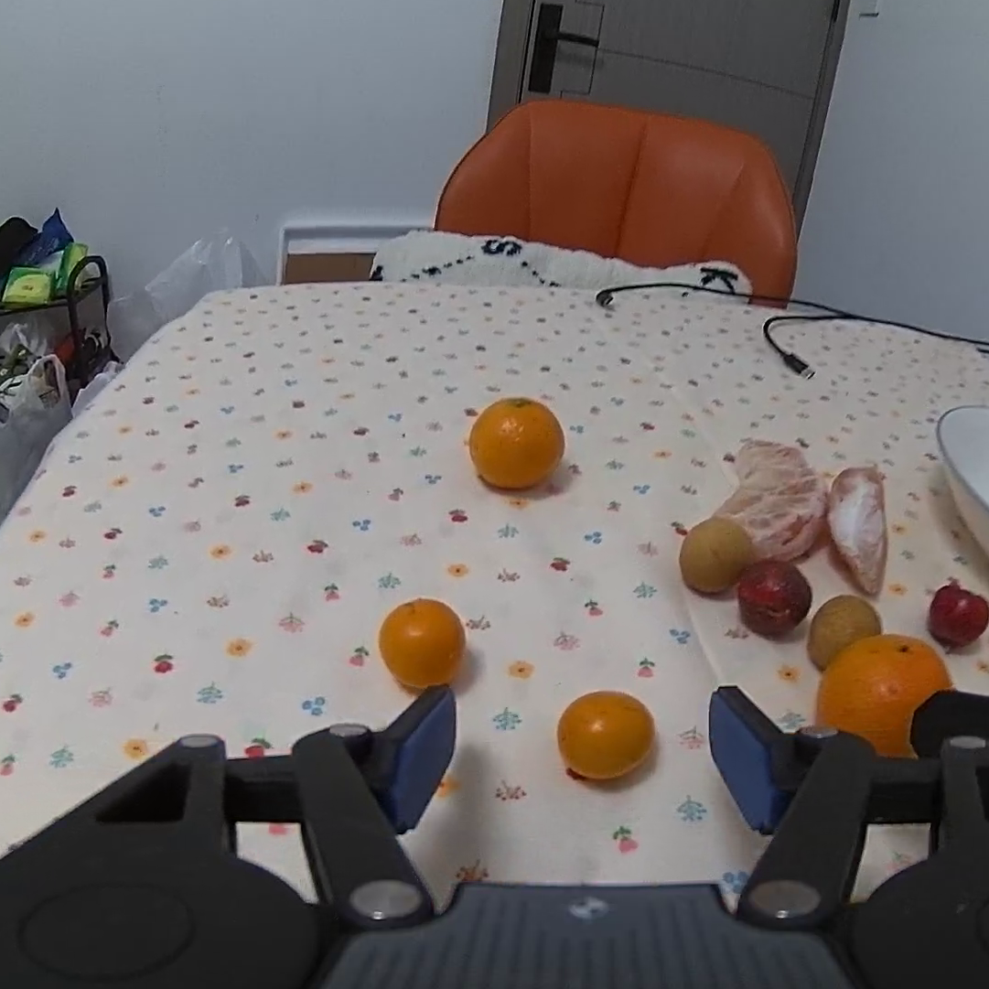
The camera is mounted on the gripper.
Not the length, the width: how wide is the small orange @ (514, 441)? 39 millimeters
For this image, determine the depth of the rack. 1270 millimeters
